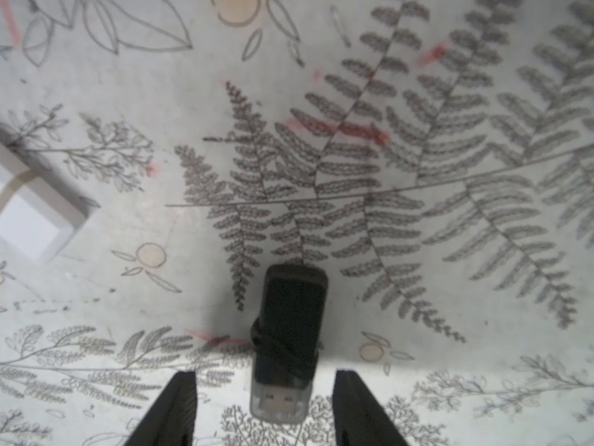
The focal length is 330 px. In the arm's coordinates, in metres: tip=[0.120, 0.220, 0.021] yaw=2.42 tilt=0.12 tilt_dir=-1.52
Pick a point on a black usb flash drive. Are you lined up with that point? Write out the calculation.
Black usb flash drive: at (289, 315)
Spot straight below the gripper: (268, 373)
Offset right in the picture ≈ 0.006 m
Offset up in the picture ≈ 0.020 m
Picture right, in the arm's axes = (cos(yaw), sin(yaw)) = (cos(2.42), sin(2.42)) = (-0.751, 0.661)
Picture up, in the arm's axes = (-sin(yaw), cos(yaw)) = (-0.661, -0.751)
Move = offset right × picture right + offset up × picture up = 0.006 × (-0.751, 0.661) + 0.020 × (-0.661, -0.751) = (-0.018, -0.011) m
Target = tip + move = (0.120, 0.220) + (-0.018, -0.011) = (0.102, 0.209) m
Distance to move = √((-0.018)² + (-0.011)²) = 0.021 m
Lined up (within 0.02 m)? 0.021 ≥ 0.02, so no
